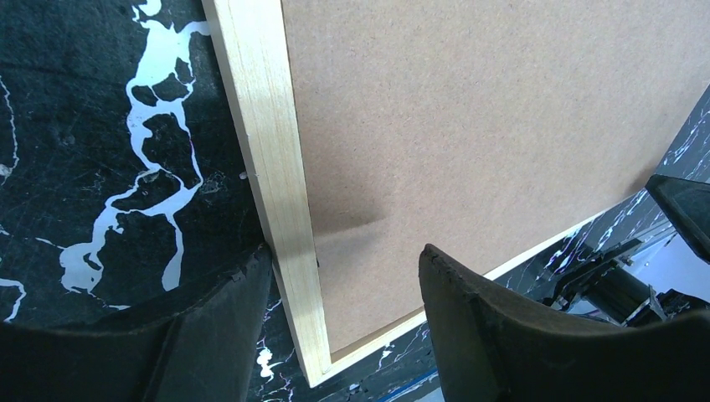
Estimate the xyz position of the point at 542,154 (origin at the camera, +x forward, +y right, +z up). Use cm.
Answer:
(20.1, 10.8, 2.8)

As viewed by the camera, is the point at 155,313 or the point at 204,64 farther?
the point at 204,64

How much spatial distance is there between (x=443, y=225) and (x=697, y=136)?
0.36 meters

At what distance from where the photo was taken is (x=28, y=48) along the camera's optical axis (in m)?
0.08

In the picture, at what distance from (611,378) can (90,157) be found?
0.394ft

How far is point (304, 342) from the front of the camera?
18.0 cm

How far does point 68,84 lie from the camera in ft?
0.28

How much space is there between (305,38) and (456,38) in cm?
5.7

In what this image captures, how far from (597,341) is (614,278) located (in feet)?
1.74

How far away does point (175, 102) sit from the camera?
9.9 cm

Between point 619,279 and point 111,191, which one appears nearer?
point 111,191

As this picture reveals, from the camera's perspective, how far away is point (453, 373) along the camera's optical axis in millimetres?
102

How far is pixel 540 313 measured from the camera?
0.08 metres

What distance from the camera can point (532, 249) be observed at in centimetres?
27.8

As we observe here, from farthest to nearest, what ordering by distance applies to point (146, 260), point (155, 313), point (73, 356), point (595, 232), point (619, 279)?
1. point (619, 279)
2. point (595, 232)
3. point (146, 260)
4. point (155, 313)
5. point (73, 356)

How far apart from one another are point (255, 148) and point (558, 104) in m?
0.15

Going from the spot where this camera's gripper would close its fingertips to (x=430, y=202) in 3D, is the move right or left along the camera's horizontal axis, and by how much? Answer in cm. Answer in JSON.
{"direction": "right", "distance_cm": 4.2}

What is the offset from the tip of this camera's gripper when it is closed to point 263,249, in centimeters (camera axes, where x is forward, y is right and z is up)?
(-1.3, -3.0, 0.1)

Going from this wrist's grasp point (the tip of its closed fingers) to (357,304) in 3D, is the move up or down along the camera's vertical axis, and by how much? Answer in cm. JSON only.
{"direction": "down", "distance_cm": 3.5}

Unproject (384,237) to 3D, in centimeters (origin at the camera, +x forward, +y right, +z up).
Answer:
(17.0, 1.7, -1.5)

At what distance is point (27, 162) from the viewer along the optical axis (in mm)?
90

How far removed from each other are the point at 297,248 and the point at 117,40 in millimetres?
88

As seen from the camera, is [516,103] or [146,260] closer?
[146,260]

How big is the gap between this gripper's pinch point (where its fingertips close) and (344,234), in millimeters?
7

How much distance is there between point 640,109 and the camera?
233 mm

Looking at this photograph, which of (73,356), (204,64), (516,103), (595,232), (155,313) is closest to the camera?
(73,356)

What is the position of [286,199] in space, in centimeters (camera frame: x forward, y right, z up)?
(12.6, -2.2, 0.2)
